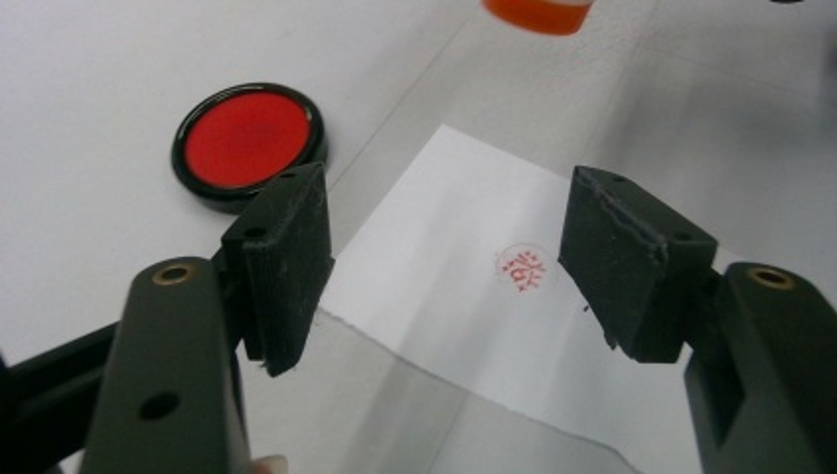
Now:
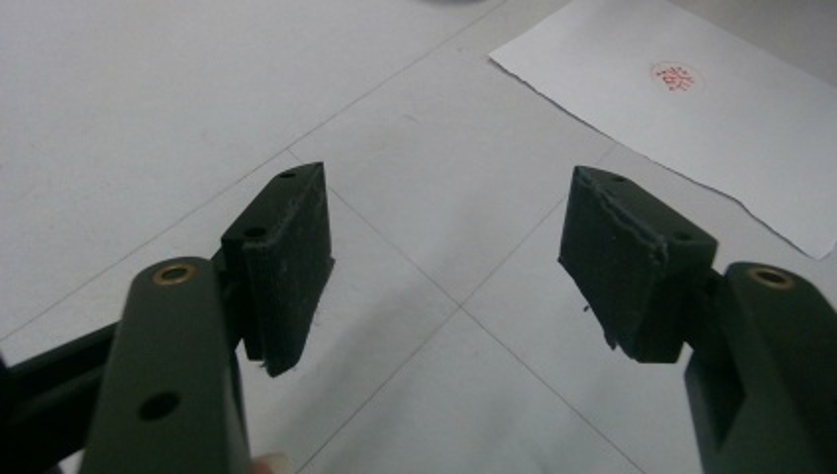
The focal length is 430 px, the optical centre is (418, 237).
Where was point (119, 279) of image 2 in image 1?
out of view
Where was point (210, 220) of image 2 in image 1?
out of view
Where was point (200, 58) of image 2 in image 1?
out of view
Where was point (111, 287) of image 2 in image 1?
out of view
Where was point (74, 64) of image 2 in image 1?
out of view
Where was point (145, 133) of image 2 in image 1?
out of view
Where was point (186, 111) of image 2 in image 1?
out of view
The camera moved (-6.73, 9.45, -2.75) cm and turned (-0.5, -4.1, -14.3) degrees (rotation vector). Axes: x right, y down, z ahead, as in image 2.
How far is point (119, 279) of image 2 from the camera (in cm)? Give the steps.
In image 1: out of view, so can't triangulate
Depth by eye ≈ 14.0 cm
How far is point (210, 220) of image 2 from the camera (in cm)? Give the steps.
In image 1: out of view, so can't triangulate
Depth by eye ≈ 15.2 cm
